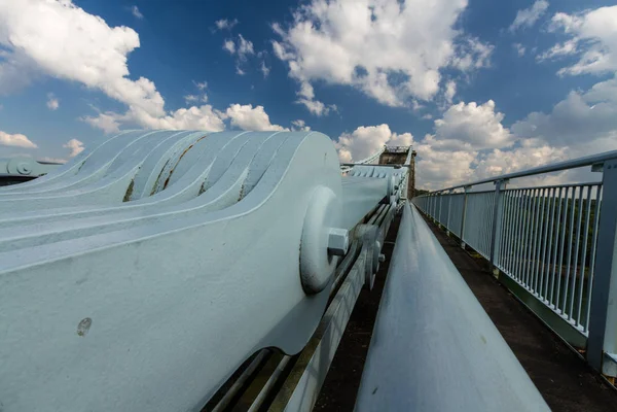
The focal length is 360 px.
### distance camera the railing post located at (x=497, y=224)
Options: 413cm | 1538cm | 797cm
413cm

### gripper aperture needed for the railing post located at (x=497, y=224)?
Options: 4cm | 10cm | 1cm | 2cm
10cm

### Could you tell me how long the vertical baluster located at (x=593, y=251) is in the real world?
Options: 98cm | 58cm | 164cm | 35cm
98cm

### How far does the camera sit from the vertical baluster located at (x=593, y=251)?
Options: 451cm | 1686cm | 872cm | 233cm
233cm

